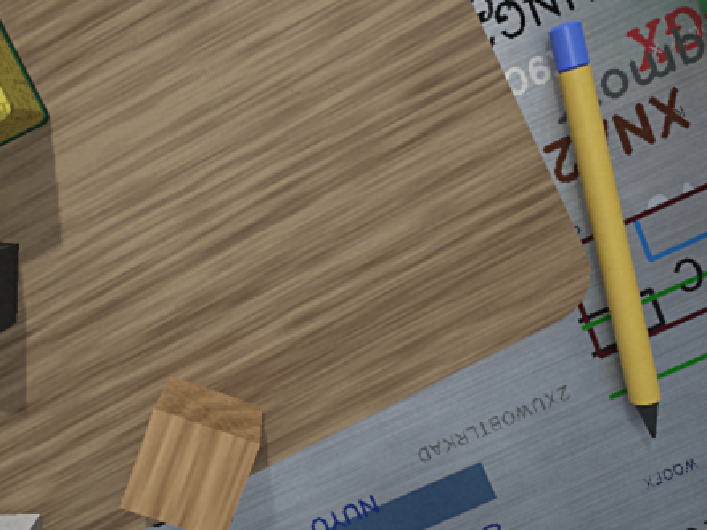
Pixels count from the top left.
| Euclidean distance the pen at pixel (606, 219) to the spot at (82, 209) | 6.8 inches. |
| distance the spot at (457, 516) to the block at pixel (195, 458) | 4.1 inches. |
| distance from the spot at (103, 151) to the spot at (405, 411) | 5.4 inches. |
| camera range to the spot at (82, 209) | 9.3 inches. |
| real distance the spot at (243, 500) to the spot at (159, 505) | 1.8 inches. |
